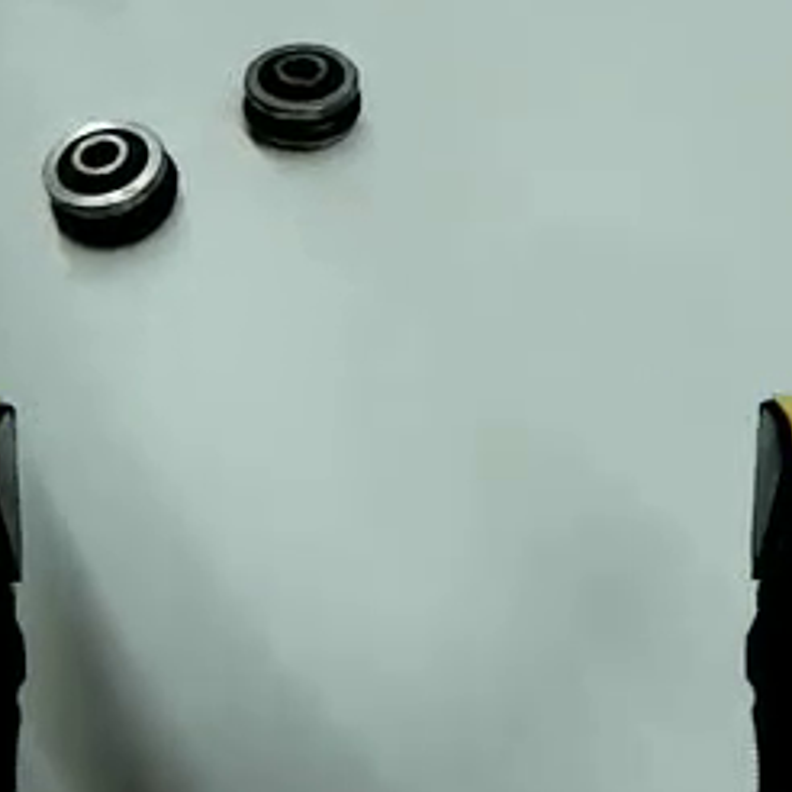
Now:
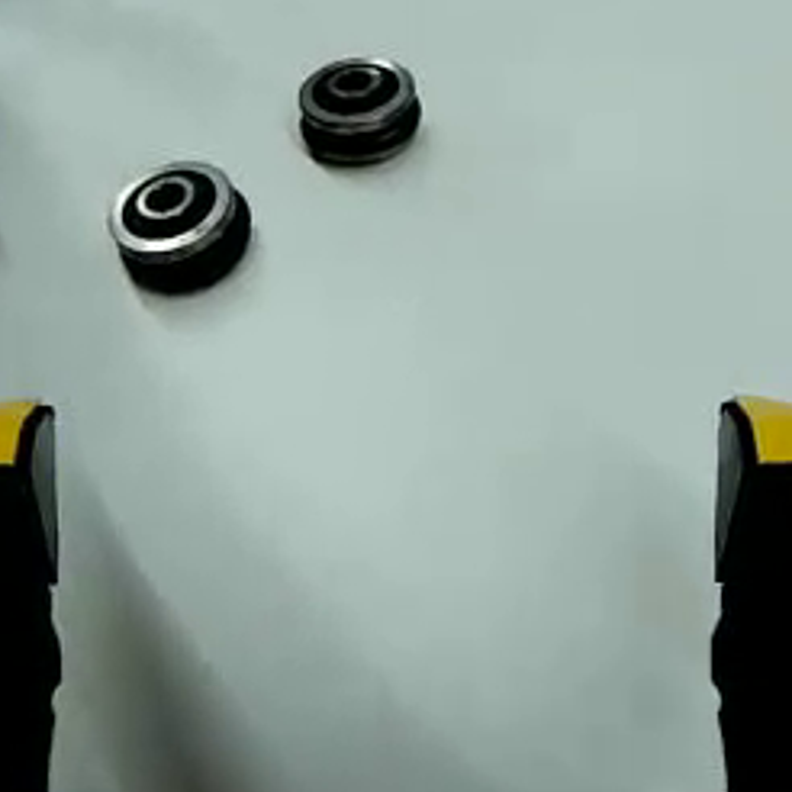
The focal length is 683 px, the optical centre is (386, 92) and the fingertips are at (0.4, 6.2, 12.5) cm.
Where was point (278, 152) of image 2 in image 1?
[216, 128]
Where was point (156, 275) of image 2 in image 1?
[82, 228]
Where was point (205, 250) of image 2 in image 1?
[132, 210]
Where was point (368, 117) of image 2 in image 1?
[310, 106]
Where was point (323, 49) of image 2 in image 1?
[277, 30]
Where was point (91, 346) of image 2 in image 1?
[14, 296]
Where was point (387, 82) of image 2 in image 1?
[333, 73]
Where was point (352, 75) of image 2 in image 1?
[299, 62]
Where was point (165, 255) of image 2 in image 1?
[93, 211]
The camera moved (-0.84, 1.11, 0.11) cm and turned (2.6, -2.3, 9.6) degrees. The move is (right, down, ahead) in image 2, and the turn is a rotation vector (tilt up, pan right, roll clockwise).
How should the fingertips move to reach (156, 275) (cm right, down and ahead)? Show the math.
Same point in image 1: (82, 228)
Lens distortion: too large to triangulate
Depth ≈ 19.0 cm
Right of the camera ≈ -6.8 cm
Down from the camera ≈ 5.4 cm
From the fingertips = (right, down, depth) - fingertips = (-6.8, 5.4, 19.0) - (0.4, 6.2, 12.5) = (-7.2, -0.8, 6.5) cm
Would the fingertips close on that exact spot? no
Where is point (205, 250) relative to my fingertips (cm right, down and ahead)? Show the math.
Same point in image 1: (132, 210)
Lens distortion: too large to triangulate
Depth ≈ 18.8 cm
Right of the camera ≈ -5.2 cm
Down from the camera ≈ 4.5 cm
From the fingertips = (right, down, depth) - fingertips = (-5.2, 4.5, 18.8) - (0.4, 6.2, 12.5) = (-5.6, -1.7, 6.3) cm
Would the fingertips close on that exact spot? no
